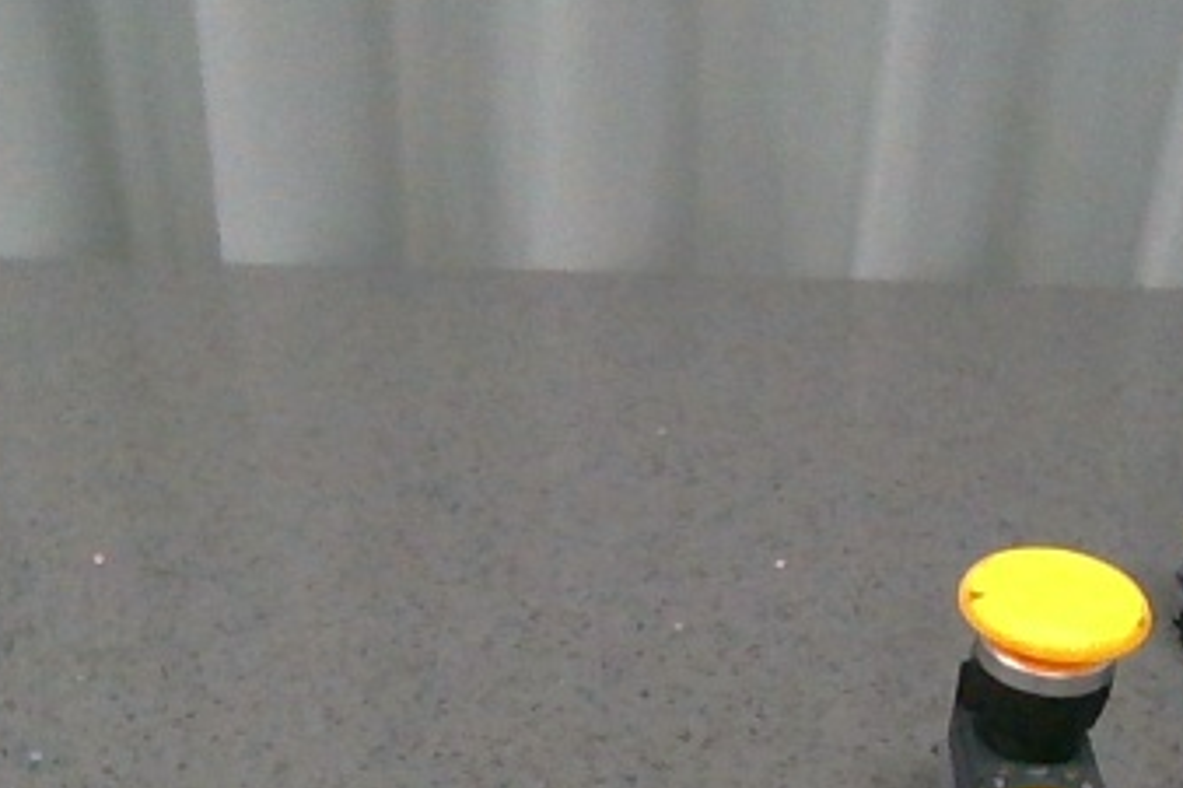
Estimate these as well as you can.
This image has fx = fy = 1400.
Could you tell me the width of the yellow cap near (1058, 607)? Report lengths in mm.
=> 38 millimeters
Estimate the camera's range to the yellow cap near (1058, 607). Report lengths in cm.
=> 28.1 centimeters
